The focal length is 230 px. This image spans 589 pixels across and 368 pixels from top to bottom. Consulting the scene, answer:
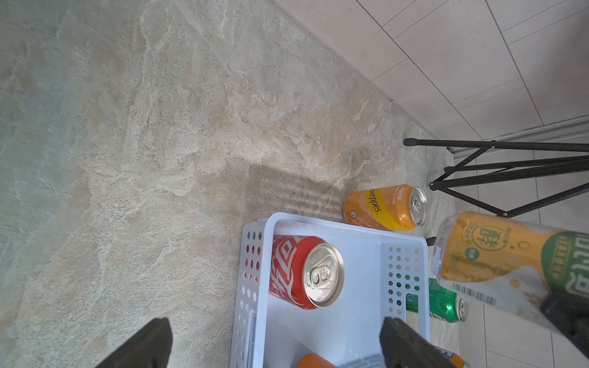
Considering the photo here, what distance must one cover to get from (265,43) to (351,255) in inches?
13.71

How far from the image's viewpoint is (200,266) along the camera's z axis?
244 millimetres

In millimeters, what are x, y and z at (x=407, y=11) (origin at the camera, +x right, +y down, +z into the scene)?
(179, -258, 395)

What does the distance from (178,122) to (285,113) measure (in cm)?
15.7

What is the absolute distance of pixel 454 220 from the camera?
0.738 feet

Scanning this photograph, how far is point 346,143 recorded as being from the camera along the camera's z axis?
435mm

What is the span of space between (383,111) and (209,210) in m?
0.439

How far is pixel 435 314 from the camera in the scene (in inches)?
15.75

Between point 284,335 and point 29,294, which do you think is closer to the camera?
point 29,294

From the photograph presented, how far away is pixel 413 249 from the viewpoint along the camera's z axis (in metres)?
0.417

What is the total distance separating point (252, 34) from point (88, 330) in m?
0.369

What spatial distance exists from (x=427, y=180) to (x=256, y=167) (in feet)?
1.681

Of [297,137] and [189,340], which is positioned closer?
[189,340]

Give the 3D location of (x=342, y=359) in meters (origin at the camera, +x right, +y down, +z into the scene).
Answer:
(0.076, 0.266, 0.362)

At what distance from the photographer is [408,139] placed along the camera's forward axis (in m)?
0.565

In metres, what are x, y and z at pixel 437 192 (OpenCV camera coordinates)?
(0.391, 0.024, 0.662)

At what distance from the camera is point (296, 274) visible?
19.4 cm

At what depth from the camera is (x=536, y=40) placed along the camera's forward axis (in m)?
0.435

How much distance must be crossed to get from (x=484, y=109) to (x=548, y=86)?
0.102m

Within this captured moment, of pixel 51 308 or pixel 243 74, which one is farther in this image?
pixel 243 74

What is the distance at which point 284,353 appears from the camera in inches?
11.59

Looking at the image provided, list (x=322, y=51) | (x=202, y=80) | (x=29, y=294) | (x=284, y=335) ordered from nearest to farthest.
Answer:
(x=29, y=294), (x=202, y=80), (x=284, y=335), (x=322, y=51)

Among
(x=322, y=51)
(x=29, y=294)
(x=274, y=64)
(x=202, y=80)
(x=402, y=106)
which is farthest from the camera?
(x=402, y=106)
